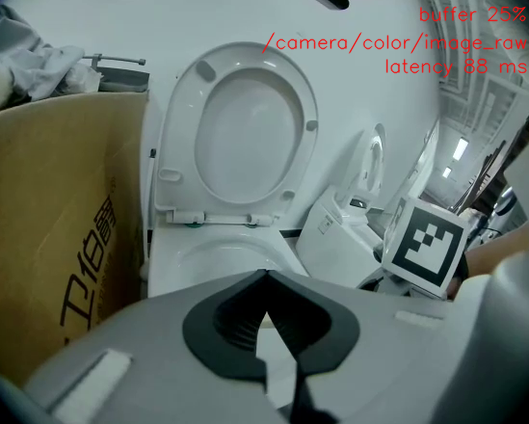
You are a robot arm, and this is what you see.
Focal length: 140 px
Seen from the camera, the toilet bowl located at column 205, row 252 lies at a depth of 15.0 inches.
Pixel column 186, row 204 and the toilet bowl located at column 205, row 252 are 6.2 inches apart.
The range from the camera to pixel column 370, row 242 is 31.9 inches.
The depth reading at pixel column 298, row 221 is 40.2 inches.
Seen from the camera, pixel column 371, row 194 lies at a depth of 31.6 inches.
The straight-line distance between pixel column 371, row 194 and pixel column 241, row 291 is 40.0 inches.
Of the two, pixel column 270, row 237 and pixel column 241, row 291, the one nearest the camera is pixel column 241, row 291.
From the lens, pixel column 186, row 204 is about 11.6 inches away.
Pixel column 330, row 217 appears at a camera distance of 30.2 inches.
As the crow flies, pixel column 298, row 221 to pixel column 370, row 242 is 19.8 inches.
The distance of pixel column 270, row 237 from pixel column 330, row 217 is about 19.0 inches.
